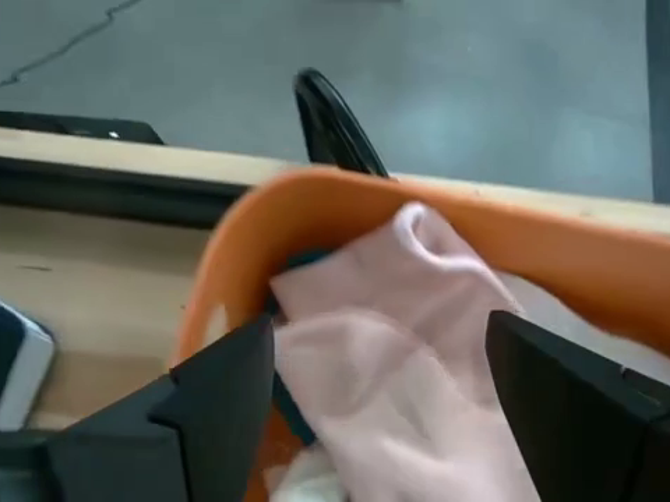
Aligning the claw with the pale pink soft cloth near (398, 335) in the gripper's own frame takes 1 cm to the right and 2 cm down.
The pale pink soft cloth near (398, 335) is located 4 cm from the end effector's fingertips.
